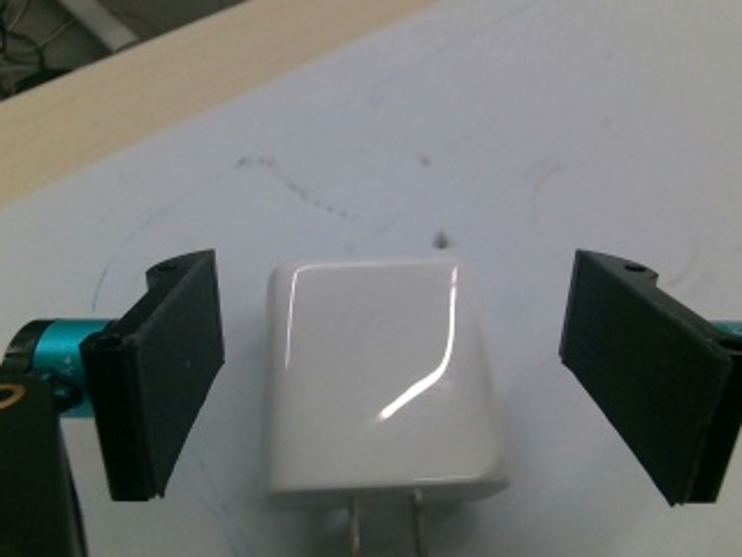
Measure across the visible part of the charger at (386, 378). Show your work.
Real size ≈ 5.0 cm
Edge pixels: (386, 263), (386, 500)
Apparent size = 500 - 263 = 237 px
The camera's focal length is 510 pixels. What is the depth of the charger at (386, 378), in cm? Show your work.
Distance = focal length * real size / apparent size = 510 * 5.0 / 237 = 10.8 cm
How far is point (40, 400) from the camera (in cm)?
6.1
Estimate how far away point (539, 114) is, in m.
0.18
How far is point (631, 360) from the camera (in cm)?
8.1
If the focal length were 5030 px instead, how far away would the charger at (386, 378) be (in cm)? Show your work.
Distance = focal length * real size / apparent size = 5030 * 5.0 / 237 = 106.1 cm
